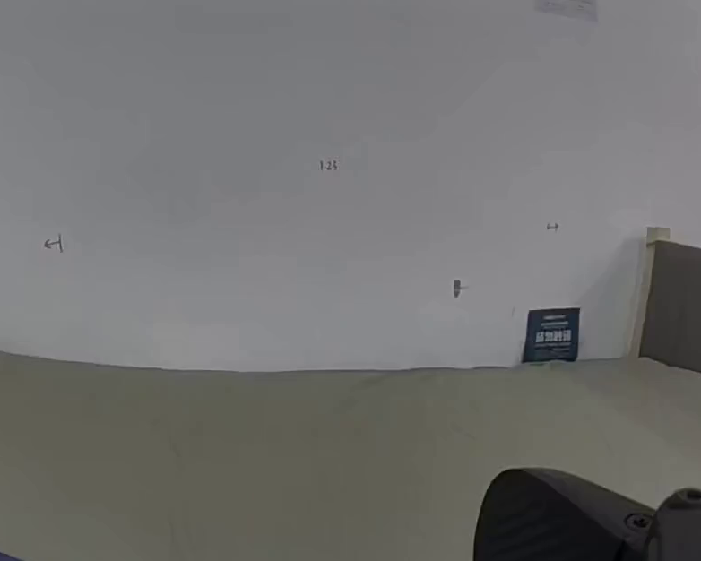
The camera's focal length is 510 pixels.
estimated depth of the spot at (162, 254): 110 centimeters.
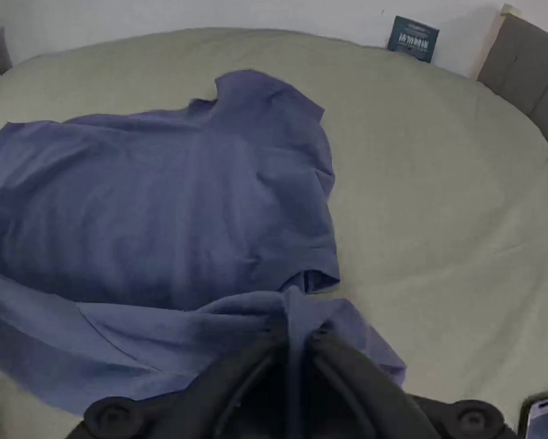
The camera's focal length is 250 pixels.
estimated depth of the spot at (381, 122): 34 centimeters.
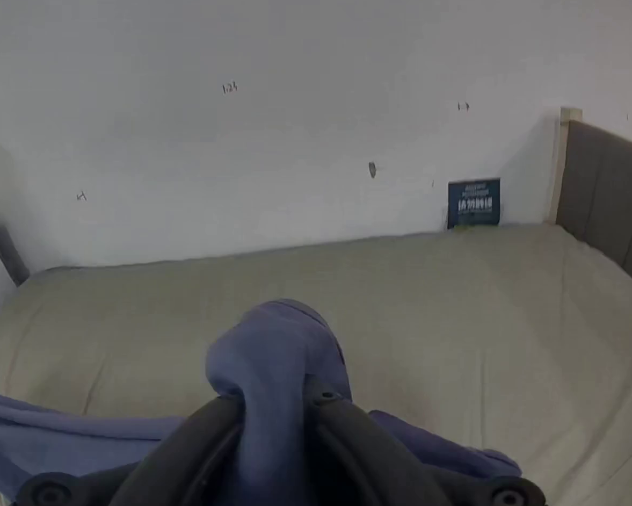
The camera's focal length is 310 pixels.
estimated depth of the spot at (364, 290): 62 centimeters.
